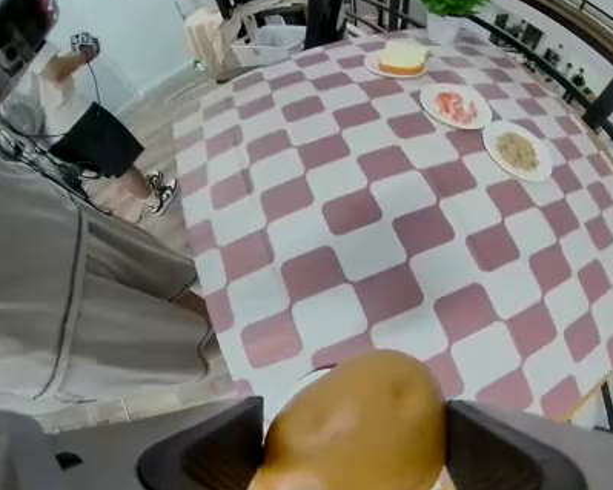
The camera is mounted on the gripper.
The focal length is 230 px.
The food at (351, 441) sits 5 centimeters from the camera.
The straight-line distance between the spot at pixel (549, 390) and the spot at pixel (543, 350) is 7 centimeters.
Measured in 3D, the distance from the spot at pixel (268, 180) to the food at (351, 441) is 41 centimeters.
From the lens, the spot at pixel (188, 272) is about 61 centimeters away.
Straight-line distance, the spot at pixel (188, 272) to the spot at pixel (520, 271): 73 centimeters.
The segment joining the spot at pixel (318, 275) and the spot at pixel (481, 106) has a length of 50 centimeters.
The spot at pixel (268, 180) is at a depth of 42 centimeters.
